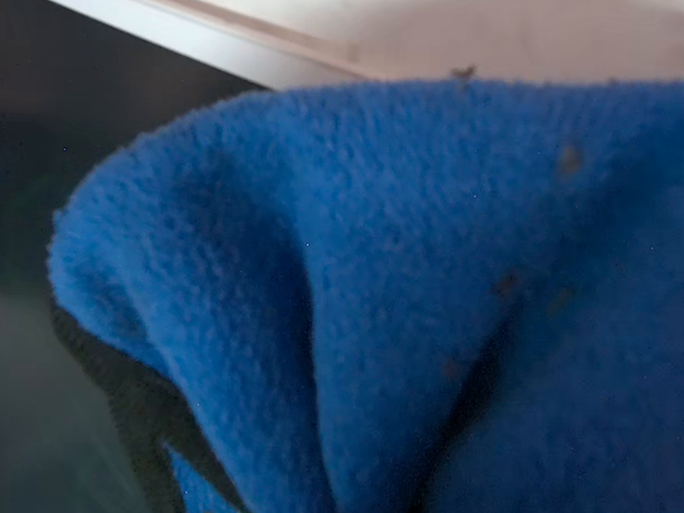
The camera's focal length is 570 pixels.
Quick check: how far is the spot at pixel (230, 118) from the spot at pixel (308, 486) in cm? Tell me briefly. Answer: The distance is about 4.8 cm.
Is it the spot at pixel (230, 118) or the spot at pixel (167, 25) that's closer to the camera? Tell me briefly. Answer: The spot at pixel (230, 118) is closer to the camera.
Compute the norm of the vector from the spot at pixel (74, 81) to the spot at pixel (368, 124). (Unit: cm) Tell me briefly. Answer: Around 9.0 cm, point to point.
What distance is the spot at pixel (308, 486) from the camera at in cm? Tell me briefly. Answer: Roughly 7.8 cm.
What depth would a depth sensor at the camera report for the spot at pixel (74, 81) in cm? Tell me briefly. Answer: Depth: 13.1 cm.
